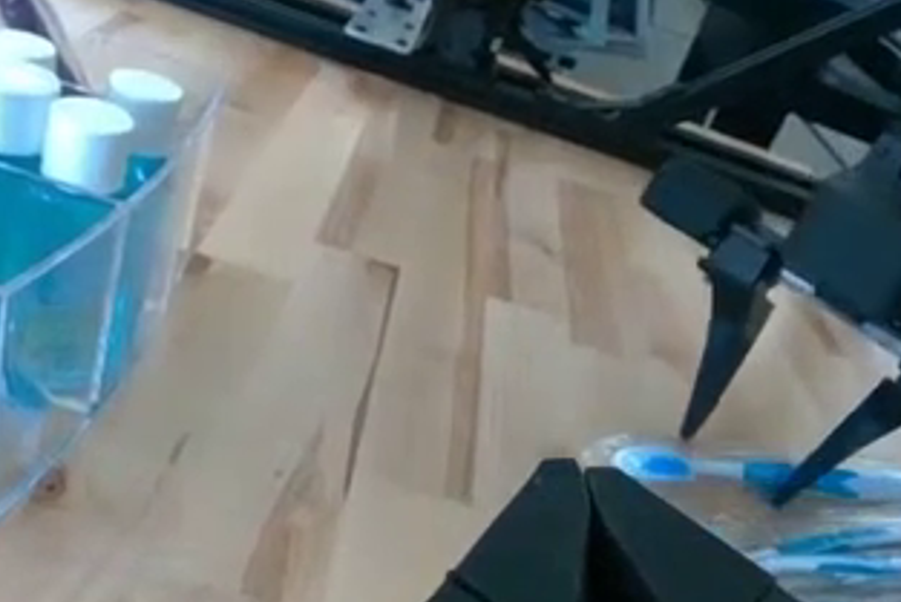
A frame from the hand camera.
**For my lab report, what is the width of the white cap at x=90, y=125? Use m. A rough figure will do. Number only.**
0.02

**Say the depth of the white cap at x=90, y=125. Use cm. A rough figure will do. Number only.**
26

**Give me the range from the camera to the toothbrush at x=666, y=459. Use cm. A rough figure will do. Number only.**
38

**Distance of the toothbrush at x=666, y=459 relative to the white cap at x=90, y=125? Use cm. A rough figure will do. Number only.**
25

